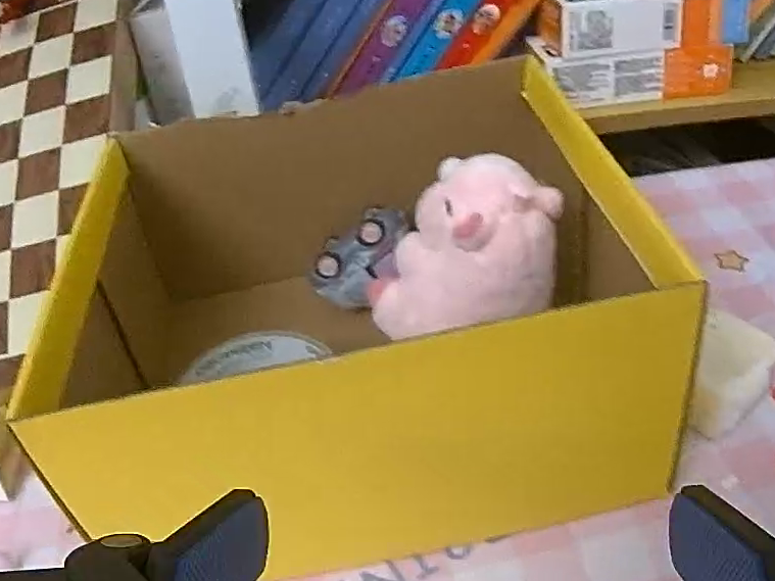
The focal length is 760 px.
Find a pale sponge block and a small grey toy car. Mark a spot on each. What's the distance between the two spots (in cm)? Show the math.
Pale sponge block: pixel (735, 373), depth ≈ 33.4 cm
Small grey toy car: pixel (352, 255), depth ≈ 39.9 cm
Difference across the image ≈ 19.2 cm
Depth difference = 39.9 − 33.4 = 6.5 cm
Straight-line distance = √(difference across the image² + depth difference²) = √(19.2² + 6.5²) = 20.3 cm
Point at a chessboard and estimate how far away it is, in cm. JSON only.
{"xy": [15, 184], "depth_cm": 38.7}
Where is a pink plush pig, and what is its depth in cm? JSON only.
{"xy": [470, 250], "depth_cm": 32.1}
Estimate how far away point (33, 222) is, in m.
0.378
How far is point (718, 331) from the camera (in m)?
0.357
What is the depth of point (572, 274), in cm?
38.8
